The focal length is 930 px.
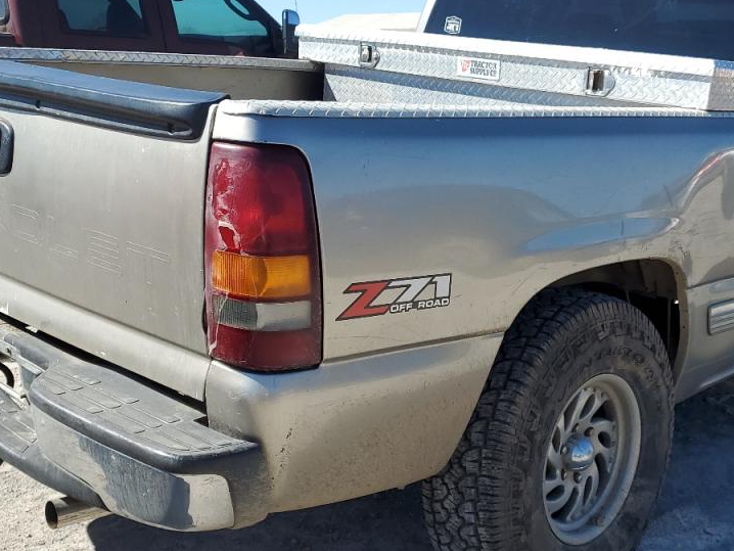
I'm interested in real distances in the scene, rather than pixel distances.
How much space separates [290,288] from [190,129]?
41cm

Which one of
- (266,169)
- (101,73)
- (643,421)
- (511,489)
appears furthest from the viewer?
(101,73)

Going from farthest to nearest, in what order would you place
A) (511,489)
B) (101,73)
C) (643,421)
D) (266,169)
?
(101,73) → (643,421) → (511,489) → (266,169)

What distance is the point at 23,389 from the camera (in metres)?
2.57

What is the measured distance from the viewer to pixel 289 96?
4.34 m

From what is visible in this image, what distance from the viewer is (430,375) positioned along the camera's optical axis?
222cm

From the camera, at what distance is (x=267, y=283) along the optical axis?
197cm

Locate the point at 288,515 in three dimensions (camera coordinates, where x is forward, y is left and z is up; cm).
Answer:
(339, 28, -87)

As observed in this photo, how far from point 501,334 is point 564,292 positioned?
37 centimetres

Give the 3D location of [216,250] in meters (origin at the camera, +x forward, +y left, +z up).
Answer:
(2.00, 0.32, 0.05)

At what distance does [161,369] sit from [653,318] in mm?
1774

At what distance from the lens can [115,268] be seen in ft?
7.43

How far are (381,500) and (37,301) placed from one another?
152cm

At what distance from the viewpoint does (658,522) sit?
3.32m

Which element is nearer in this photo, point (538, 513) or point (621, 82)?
point (538, 513)

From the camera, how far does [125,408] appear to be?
215 cm

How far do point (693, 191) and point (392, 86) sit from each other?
1675mm

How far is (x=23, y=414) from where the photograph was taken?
255cm

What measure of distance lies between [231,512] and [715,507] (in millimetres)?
2183

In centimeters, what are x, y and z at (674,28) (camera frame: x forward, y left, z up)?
(366, -124, 100)

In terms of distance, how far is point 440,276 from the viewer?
2.17 metres

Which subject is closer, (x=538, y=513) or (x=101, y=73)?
(x=538, y=513)

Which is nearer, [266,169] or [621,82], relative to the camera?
[266,169]
